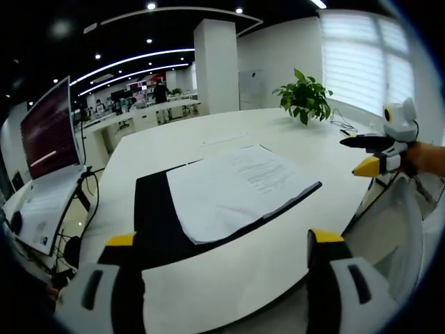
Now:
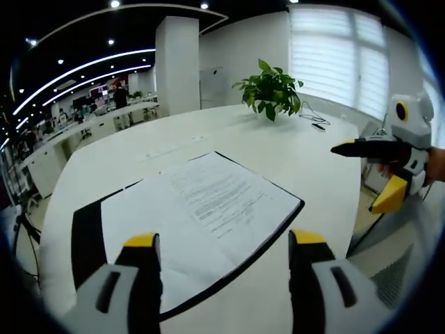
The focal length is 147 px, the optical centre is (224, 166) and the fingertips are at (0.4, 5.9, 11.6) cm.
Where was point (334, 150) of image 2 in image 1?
[342, 142]
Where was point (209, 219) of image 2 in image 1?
[257, 183]
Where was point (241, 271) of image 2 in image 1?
[276, 215]
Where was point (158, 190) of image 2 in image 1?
[218, 165]
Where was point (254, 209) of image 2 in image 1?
[286, 181]
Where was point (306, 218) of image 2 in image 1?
[322, 194]
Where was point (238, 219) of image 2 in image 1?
[275, 185]
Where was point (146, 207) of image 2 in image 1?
[209, 175]
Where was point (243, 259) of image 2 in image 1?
[277, 207]
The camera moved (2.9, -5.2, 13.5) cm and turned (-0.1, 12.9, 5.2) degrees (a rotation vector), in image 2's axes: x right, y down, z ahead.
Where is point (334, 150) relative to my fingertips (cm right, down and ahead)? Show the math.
Match in image 1: (342, 142)
Lens distortion: too large to triangulate
Depth by eye ≈ 19.0 cm
Right of the camera ≈ 18.2 cm
Down from the camera ≈ -2.6 cm
From the fingertips = (right, down, depth) - fingertips = (18.2, -2.6, 19.0) - (0.4, 5.9, 11.6) = (17.8, -8.5, 7.4) cm
Is that point where the fingertips would close? no
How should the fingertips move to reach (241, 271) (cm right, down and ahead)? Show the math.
Match in image 1: (276, 215)
Lens distortion: too large to triangulate
Depth by eye ≈ 16.7 cm
Right of the camera ≈ 2.5 cm
Down from the camera ≈ 14.8 cm
From the fingertips = (right, down, depth) - fingertips = (2.5, 14.8, 16.7) - (0.4, 5.9, 11.6) = (2.1, 8.9, 5.1) cm
Is that point where the fingertips would close? no
